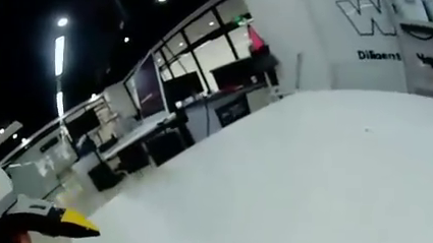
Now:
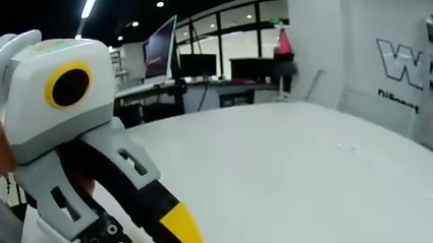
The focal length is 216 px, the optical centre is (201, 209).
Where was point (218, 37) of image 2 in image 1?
[191, 53]
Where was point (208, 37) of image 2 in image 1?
[181, 56]
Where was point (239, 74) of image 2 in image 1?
[225, 83]
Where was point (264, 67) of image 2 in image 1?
[245, 68]
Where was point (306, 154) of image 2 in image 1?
[330, 152]
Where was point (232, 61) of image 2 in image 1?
[213, 72]
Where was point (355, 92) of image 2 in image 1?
[338, 63]
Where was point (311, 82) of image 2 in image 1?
[295, 68]
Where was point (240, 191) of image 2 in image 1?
[291, 215]
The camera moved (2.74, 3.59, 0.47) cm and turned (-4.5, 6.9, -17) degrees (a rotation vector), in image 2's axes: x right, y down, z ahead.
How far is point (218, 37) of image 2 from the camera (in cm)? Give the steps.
Match in image 1: (191, 53)
Lens distortion: too large to triangulate
Depth by eye ≈ 293.4 cm
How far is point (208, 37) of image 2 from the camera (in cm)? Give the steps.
Match in image 1: (181, 56)
Lens distortion: too large to triangulate
Depth by eye ≈ 316.1 cm
